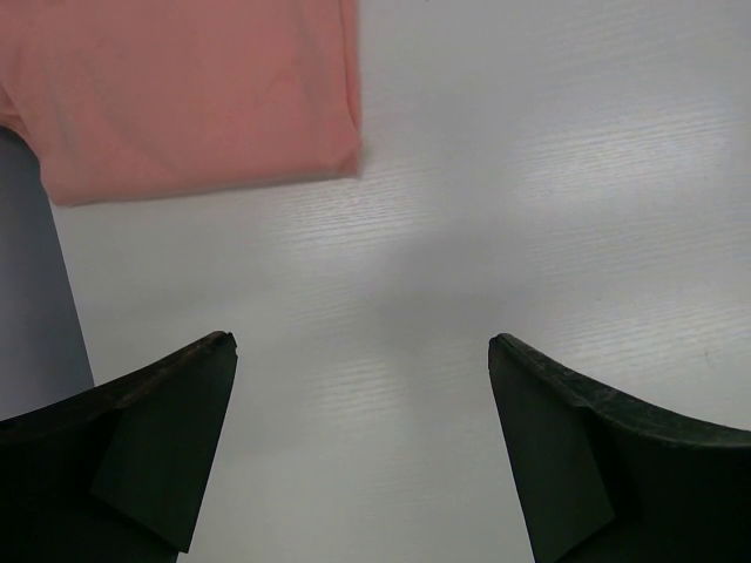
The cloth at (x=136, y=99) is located 0.23 meters from the end effector's fingertips.
